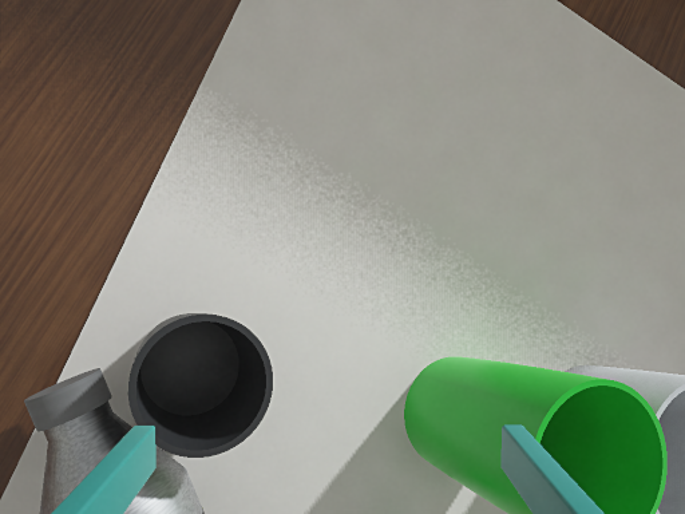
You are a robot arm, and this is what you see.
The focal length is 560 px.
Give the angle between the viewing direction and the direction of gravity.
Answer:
20°
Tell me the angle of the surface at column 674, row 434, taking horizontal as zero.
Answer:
88°
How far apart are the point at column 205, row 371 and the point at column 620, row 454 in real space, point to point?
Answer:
19 centimeters
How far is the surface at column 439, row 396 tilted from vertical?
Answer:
2°
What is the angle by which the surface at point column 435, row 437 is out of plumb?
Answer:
2°
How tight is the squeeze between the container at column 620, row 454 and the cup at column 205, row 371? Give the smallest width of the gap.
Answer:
9 centimeters
